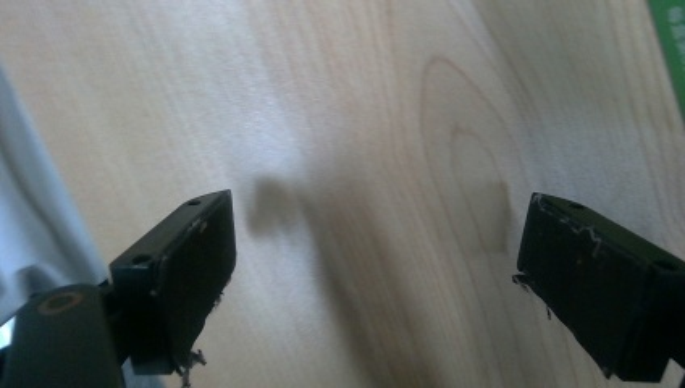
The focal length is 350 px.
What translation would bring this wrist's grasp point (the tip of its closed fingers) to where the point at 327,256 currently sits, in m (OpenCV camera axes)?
(-0.014, 0.014, 0.001)

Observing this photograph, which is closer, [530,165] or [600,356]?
[600,356]

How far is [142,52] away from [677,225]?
0.555 feet

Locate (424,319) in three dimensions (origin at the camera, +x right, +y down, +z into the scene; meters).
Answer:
(0.027, 0.041, 0.115)

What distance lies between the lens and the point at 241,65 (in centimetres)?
10.6

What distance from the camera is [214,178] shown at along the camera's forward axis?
0.112m

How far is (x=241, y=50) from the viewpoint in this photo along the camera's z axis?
10.5 cm

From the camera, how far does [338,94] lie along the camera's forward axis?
10.5cm

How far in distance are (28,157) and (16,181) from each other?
1.2cm

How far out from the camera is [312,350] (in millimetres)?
120

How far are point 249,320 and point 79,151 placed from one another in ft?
0.261

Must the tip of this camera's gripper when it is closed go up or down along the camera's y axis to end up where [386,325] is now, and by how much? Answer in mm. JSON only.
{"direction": "down", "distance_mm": 37}

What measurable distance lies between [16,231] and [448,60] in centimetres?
20.5

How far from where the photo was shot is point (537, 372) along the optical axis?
115 mm

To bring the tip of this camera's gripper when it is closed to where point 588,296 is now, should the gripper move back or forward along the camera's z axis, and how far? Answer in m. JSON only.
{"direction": "back", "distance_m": 0.042}

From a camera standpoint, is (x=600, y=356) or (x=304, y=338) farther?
(x=304, y=338)

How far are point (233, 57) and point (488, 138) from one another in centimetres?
8.0

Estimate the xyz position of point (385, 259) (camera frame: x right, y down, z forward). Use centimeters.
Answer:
(1.4, 2.1, 11.2)

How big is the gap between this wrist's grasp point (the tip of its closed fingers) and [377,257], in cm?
1.4

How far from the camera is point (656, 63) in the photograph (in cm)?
9.6

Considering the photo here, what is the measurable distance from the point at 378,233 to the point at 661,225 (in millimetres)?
84

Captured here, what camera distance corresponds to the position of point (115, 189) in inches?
4.57

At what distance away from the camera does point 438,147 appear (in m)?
0.105

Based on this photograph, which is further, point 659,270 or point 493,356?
point 493,356

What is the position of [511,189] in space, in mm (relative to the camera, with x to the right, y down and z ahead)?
(51, -1, 105)
